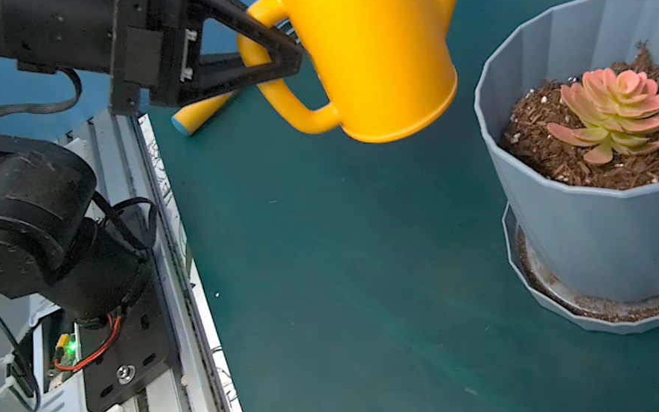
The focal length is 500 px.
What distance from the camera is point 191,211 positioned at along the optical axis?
1.699 feet

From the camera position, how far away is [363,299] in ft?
1.224

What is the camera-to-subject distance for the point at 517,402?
0.282 metres

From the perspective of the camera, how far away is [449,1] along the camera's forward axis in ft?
1.005

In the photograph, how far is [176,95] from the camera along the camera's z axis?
299 mm

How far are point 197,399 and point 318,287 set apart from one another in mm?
113

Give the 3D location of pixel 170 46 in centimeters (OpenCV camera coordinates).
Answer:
(-8.2, -8.0, 28.7)

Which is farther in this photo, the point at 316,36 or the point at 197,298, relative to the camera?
the point at 197,298

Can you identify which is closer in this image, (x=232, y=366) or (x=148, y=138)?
(x=232, y=366)

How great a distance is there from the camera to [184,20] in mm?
284

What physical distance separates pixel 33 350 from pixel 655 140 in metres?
0.518

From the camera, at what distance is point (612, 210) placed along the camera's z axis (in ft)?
0.657

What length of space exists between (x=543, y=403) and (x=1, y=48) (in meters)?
0.346

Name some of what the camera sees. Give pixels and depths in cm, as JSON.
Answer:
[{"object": "matching saucer", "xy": [619, 312], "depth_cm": 27.7}, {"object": "succulent", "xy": [614, 110], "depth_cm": 24.6}, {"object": "watering can", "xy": [371, 21], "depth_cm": 27.4}, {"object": "mat", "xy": [395, 399], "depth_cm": 31.7}, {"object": "faceted blue-grey plastic pot", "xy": [628, 222], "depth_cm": 20.4}]

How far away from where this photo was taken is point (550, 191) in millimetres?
209

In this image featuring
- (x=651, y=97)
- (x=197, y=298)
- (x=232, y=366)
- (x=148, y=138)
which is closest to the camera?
(x=651, y=97)

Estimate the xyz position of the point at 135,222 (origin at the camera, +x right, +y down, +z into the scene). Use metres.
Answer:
(-0.181, 0.014, 0.525)

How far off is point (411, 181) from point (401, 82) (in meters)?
0.137
